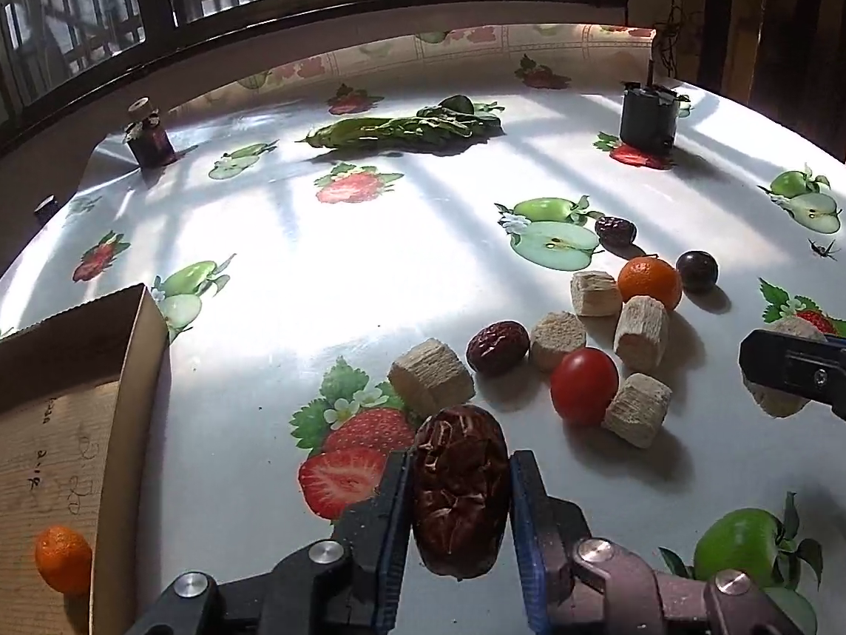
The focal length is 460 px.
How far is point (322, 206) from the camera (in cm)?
33.6
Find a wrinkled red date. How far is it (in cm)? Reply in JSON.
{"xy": [461, 452], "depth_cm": 11.2}
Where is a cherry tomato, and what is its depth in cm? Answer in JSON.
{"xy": [583, 385], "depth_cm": 17.7}
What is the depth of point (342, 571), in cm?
7.5
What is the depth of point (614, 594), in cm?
6.6
